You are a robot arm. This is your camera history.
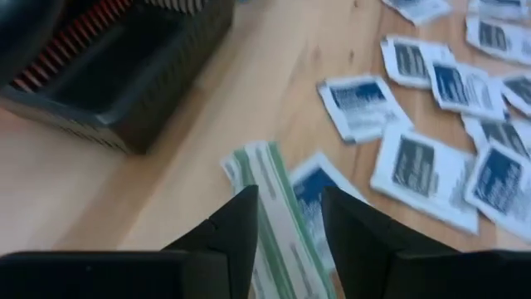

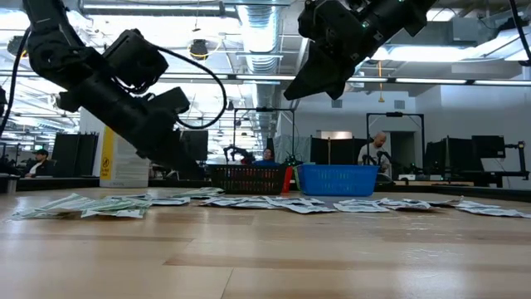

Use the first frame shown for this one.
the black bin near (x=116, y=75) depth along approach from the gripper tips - 0.09 meters.
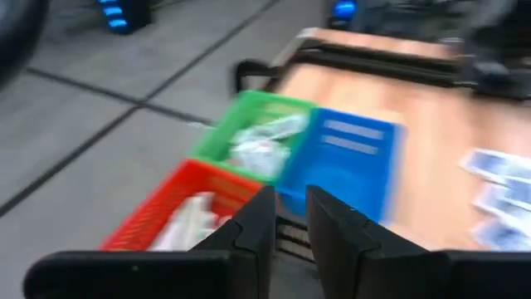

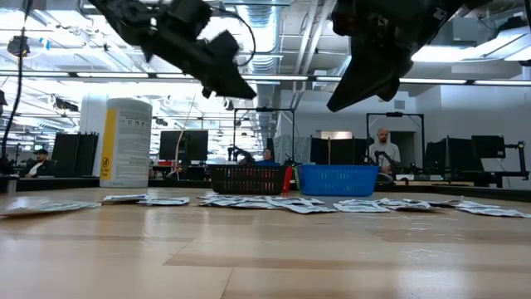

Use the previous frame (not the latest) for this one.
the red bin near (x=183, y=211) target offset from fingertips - Left: 0.10 meters, down: 0.11 meters, forward: 0.16 meters.
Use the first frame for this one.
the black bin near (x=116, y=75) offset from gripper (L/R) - Left: 0.11 meters.
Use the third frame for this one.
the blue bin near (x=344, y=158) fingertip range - 0.28 meters.
